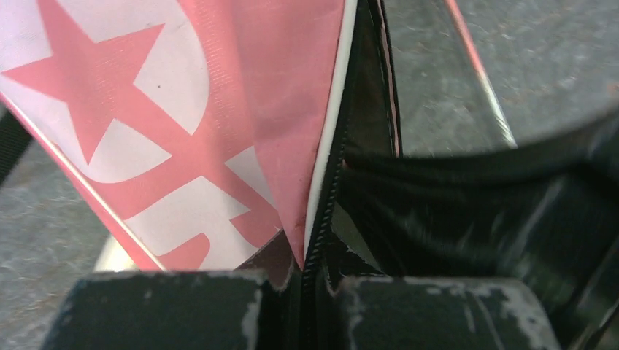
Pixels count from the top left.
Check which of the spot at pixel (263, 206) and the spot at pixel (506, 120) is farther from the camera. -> The spot at pixel (506, 120).
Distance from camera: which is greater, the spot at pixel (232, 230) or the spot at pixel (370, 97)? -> The spot at pixel (370, 97).
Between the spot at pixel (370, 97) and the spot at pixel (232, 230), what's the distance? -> ~6 inches.
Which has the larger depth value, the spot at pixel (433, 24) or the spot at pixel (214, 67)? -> The spot at pixel (433, 24).
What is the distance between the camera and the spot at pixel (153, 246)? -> ~7 inches.
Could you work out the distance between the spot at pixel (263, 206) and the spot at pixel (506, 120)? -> ~9 inches.
